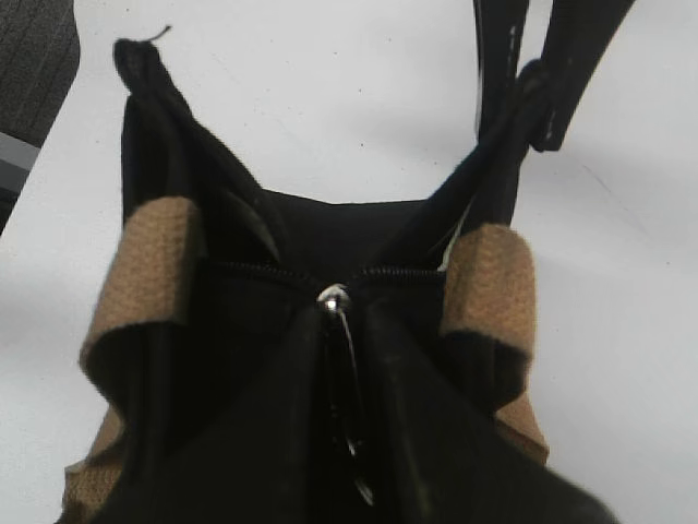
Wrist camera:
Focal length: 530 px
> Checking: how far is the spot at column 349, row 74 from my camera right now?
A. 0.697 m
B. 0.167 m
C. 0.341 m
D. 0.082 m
C. 0.341 m
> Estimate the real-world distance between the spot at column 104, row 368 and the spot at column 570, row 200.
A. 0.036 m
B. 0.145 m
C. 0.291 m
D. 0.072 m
C. 0.291 m
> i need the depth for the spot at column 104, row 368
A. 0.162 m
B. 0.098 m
B. 0.098 m
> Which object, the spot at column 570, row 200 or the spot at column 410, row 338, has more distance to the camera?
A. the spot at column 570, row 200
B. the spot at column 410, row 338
A. the spot at column 570, row 200
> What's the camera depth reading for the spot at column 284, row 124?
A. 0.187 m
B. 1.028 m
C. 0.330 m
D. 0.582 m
C. 0.330 m
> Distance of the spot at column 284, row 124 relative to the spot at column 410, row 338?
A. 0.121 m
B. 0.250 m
B. 0.250 m
